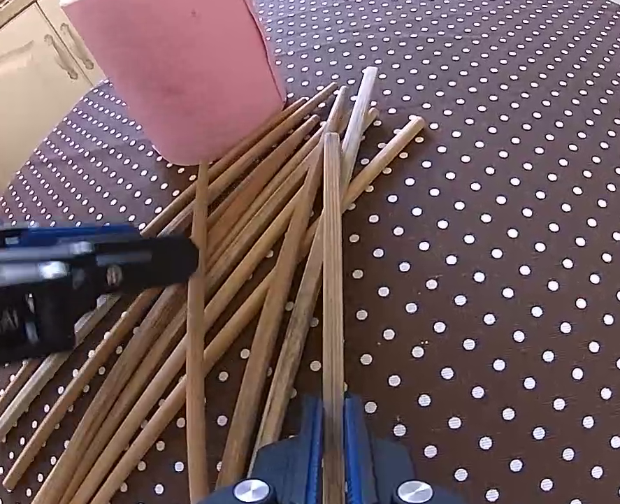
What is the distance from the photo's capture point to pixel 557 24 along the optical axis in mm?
234

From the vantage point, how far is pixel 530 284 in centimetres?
14.6

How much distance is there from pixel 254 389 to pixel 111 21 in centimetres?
17.2

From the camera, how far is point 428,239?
168 millimetres

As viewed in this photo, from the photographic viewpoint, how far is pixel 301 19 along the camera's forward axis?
1.002 ft

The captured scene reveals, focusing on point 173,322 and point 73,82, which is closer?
point 173,322

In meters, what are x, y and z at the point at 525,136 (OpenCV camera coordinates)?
(0.102, -0.058, 0.185)

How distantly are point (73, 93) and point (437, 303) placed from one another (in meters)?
1.064

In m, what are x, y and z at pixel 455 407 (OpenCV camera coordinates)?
(0.048, 0.051, 0.131)

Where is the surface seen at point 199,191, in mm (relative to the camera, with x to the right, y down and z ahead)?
(-55, -30, 208)

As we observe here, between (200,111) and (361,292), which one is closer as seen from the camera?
(361,292)

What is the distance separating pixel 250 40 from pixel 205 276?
0.125 meters

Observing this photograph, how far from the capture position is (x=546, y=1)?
0.253 metres

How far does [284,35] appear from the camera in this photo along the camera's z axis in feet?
0.969

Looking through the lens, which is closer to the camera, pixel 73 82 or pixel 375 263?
pixel 375 263

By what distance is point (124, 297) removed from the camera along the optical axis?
197 mm

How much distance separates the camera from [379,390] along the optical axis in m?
0.141

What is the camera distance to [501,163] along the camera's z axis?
7.06 inches

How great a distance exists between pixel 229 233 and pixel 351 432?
12.0cm

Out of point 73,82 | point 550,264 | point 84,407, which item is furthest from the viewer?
point 73,82

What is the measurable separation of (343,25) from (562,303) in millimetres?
244

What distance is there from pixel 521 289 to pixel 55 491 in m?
0.209

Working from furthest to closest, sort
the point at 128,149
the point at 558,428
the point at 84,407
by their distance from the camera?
the point at 128,149 → the point at 84,407 → the point at 558,428
